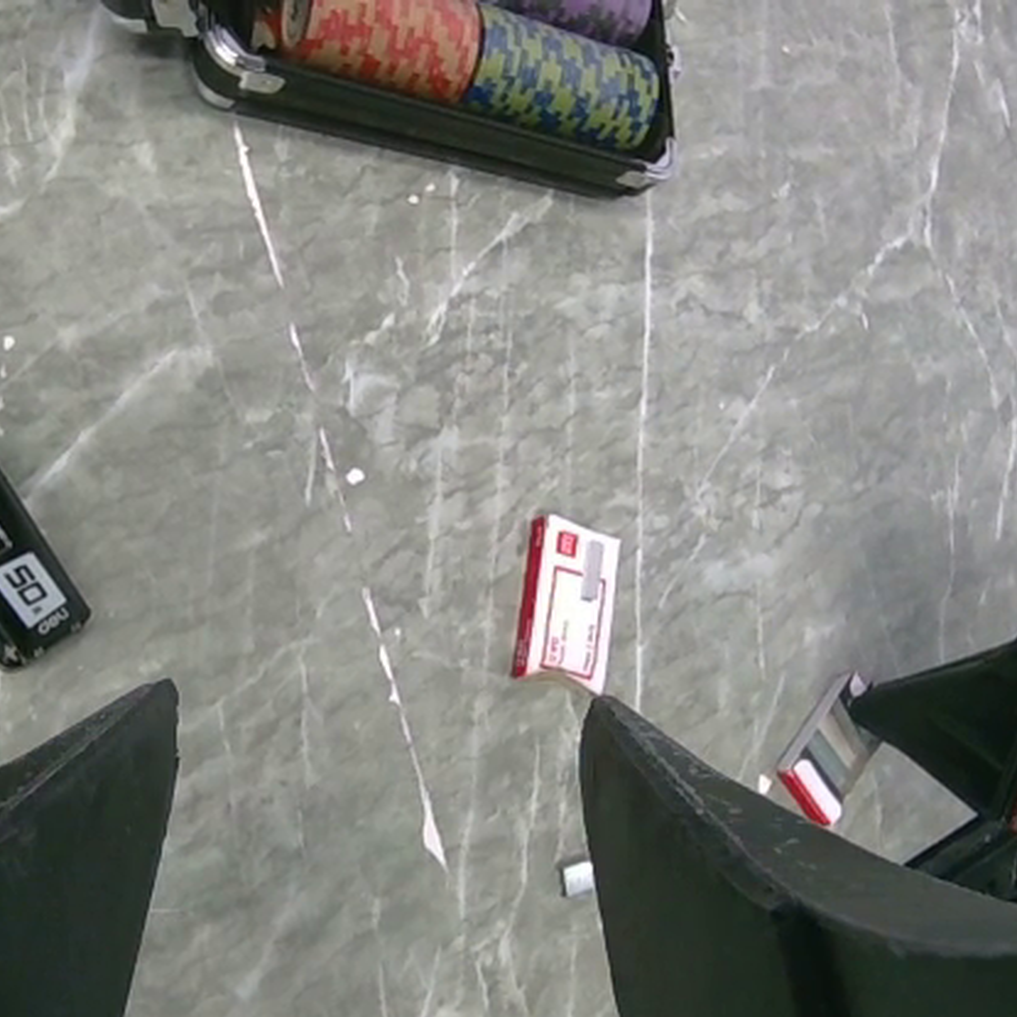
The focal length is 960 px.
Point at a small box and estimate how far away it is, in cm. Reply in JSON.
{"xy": [569, 586], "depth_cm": 39.3}
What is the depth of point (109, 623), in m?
0.32
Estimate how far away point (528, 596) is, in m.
0.39
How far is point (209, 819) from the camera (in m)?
0.33
